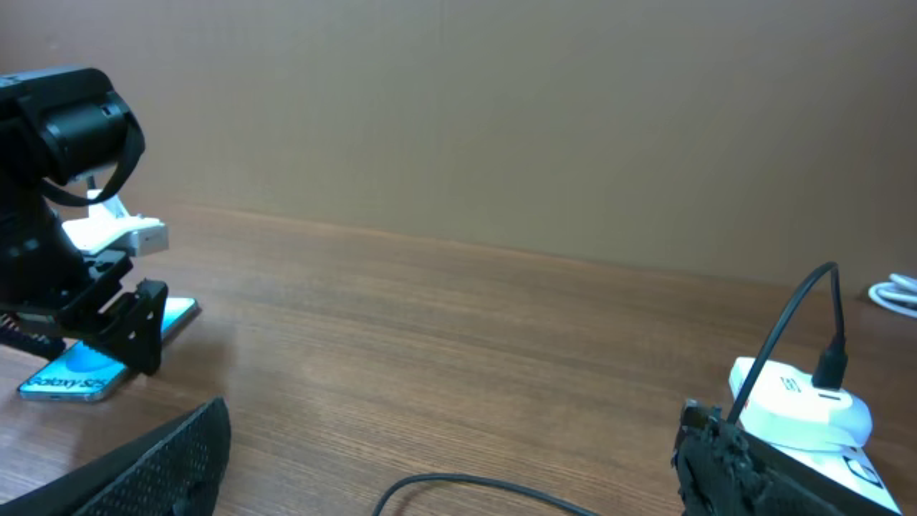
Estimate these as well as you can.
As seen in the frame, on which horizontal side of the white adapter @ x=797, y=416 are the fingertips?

left

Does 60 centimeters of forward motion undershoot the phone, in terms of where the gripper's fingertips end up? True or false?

false

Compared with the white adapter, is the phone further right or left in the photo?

left

